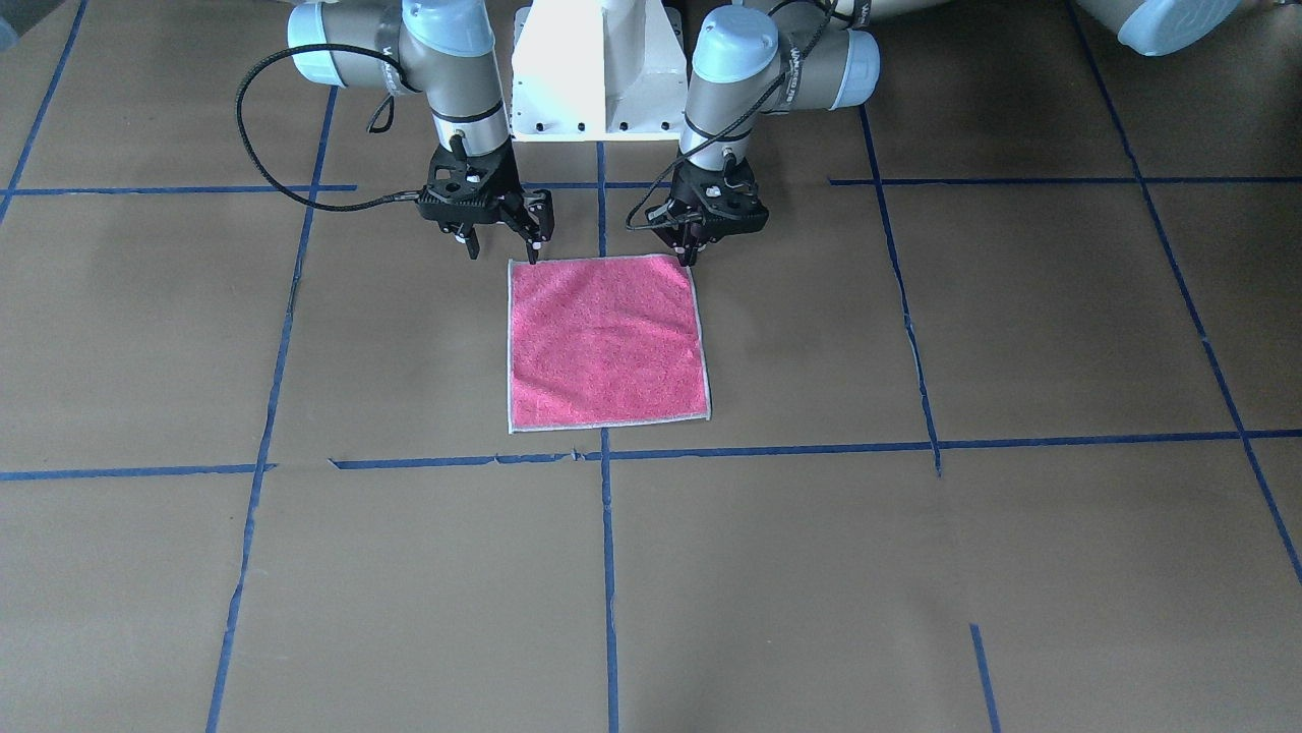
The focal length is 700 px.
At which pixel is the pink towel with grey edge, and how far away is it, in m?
(609, 341), 0.890 m
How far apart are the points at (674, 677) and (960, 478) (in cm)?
40.9
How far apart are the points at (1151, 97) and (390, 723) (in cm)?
138.5
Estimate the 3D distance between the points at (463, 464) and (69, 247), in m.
0.61
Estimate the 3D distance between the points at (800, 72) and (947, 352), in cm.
42.2
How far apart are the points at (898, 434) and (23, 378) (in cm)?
106.0
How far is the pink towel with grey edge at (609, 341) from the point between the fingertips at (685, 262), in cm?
15.5
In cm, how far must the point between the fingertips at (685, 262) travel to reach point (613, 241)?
10.3
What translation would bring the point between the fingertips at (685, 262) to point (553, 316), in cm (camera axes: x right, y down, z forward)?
-17.1, 7.5, -3.9
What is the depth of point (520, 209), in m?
0.82
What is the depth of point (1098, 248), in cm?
98.7
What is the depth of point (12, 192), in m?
0.94
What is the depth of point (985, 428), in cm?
87.4
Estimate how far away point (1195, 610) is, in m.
0.79
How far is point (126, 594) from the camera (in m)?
0.75
